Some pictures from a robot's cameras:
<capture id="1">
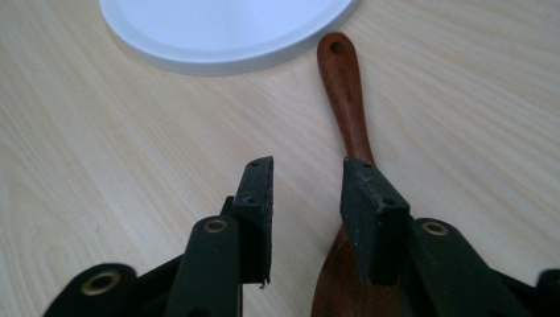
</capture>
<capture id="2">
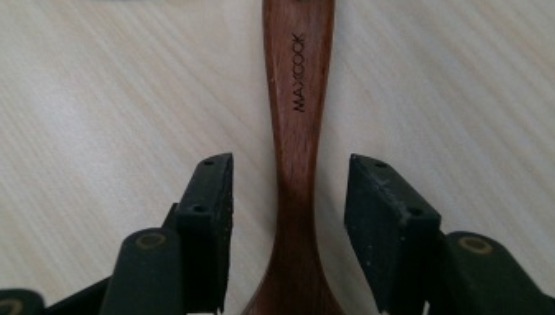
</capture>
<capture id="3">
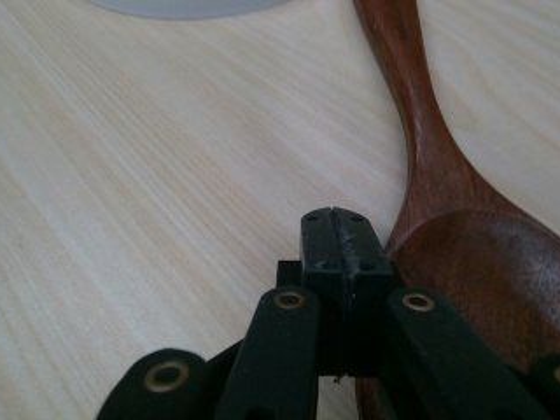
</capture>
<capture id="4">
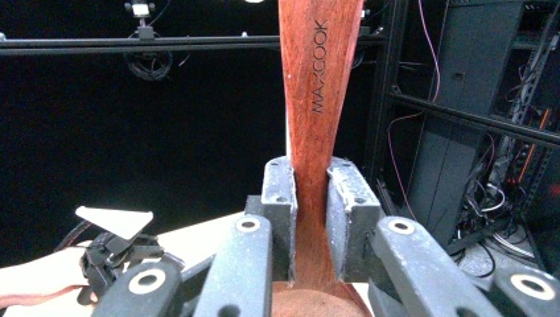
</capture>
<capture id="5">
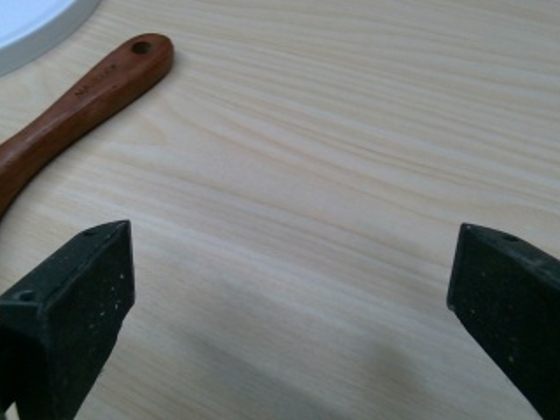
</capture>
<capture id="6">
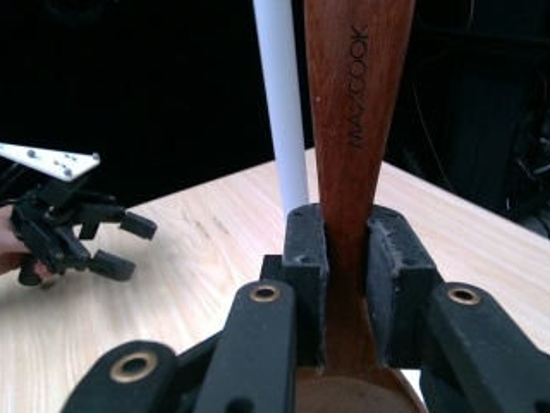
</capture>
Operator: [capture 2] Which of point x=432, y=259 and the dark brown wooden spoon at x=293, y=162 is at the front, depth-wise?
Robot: point x=432, y=259
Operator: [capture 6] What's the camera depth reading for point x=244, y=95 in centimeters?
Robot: 113.6 cm
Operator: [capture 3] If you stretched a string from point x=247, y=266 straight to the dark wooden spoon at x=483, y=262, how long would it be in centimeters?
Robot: 6.9 cm
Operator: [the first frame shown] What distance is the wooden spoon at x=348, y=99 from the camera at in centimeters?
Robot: 16.0 cm
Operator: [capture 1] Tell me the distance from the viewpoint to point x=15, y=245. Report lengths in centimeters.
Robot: 15.7 cm
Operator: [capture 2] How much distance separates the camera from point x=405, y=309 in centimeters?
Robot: 7.6 cm
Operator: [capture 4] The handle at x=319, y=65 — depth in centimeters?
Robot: 7.4 cm
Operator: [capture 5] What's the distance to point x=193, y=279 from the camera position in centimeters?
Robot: 12.7 cm
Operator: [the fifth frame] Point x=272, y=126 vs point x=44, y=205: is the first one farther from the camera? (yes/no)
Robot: yes
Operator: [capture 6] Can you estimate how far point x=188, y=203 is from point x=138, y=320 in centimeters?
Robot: 23.5 cm
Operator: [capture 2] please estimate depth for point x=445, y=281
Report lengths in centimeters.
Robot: 6.5 cm
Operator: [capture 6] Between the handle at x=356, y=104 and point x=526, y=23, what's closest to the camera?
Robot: the handle at x=356, y=104
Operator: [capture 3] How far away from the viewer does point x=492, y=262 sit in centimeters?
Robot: 8.8 cm
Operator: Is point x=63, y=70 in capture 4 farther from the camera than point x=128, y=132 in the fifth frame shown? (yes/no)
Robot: yes
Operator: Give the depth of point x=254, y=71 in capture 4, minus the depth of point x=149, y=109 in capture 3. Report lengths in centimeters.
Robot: 90.7 cm
